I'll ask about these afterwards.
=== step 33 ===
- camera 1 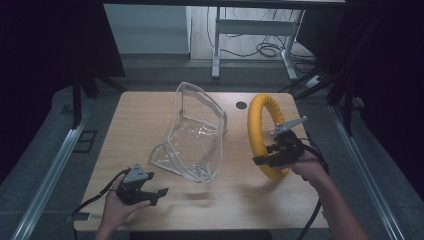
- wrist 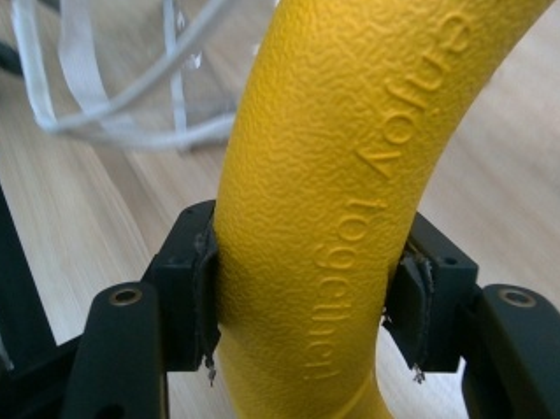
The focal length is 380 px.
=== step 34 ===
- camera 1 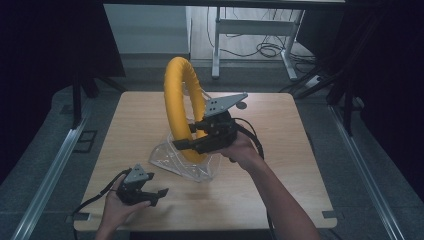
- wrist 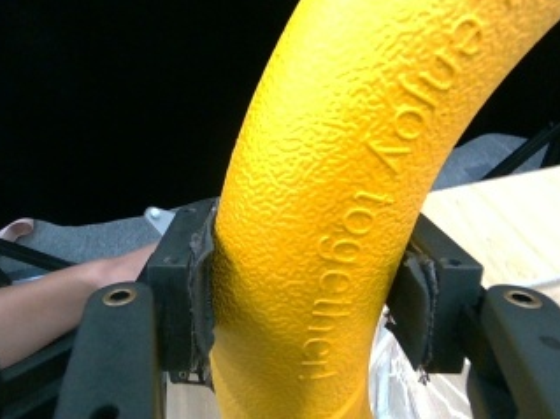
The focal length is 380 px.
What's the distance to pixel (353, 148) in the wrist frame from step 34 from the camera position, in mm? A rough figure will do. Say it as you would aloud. Sixty-four millimetres
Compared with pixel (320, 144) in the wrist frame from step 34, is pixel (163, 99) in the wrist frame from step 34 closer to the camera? No
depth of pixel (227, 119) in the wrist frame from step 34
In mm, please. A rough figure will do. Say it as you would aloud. One thousand fifty-eight millimetres
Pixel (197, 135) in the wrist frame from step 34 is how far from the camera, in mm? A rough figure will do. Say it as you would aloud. One thousand seventy-six millimetres
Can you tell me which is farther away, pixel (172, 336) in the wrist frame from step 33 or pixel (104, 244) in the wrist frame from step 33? Pixel (104, 244) in the wrist frame from step 33
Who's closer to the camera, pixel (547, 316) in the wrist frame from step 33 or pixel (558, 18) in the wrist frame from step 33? Pixel (547, 316) in the wrist frame from step 33
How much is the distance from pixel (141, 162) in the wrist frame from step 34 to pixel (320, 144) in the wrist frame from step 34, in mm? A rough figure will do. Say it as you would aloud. One thousand one hundred twenty-nine millimetres
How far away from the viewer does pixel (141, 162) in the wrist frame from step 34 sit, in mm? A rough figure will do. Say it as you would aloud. One thousand one hundred six millimetres
